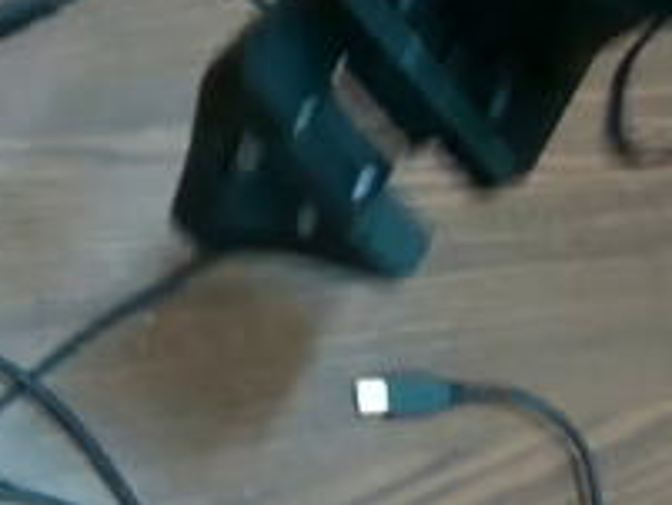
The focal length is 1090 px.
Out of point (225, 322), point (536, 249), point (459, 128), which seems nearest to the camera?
point (459, 128)

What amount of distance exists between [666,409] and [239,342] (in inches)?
8.21

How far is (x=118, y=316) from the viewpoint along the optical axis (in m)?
0.439

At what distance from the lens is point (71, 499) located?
40.6 centimetres

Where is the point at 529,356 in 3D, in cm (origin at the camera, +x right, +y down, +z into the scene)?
(8.9, 4.8, 49.5)

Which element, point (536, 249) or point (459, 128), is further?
point (536, 249)

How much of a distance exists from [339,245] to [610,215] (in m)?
0.309

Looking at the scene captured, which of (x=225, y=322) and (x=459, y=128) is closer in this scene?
(x=459, y=128)

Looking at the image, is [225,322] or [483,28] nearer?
[483,28]

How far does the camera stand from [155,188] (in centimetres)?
46.5

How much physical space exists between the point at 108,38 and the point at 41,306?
12.8cm

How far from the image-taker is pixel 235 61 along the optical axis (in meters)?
0.246

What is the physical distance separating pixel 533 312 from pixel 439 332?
0.050m

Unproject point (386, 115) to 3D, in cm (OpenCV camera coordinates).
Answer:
(1.2, -3.1, 25.1)

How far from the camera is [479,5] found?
0.252m

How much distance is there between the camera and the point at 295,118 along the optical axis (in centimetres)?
24.5

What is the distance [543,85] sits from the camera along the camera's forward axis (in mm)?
260

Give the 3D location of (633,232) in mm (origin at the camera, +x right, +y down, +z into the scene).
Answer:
(148, -9, 540)

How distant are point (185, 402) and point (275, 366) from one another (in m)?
0.042

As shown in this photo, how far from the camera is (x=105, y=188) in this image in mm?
458

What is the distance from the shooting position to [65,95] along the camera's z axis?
1.536ft

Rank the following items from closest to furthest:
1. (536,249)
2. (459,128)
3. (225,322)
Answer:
(459,128) → (225,322) → (536,249)

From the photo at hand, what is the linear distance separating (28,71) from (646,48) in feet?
1.059
